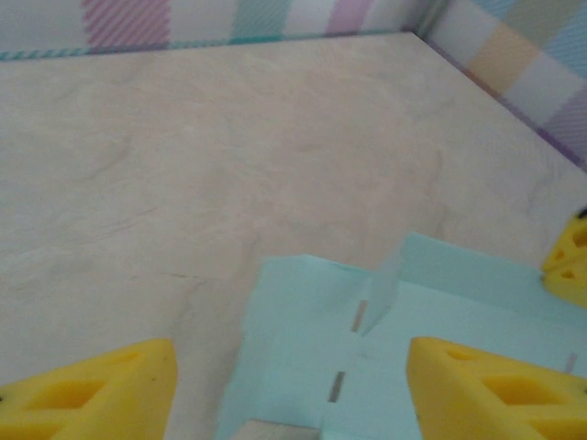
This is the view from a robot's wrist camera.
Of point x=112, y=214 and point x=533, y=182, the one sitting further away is point x=533, y=182.
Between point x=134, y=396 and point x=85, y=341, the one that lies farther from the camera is point x=85, y=341.
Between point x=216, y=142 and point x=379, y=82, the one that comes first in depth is point x=216, y=142.
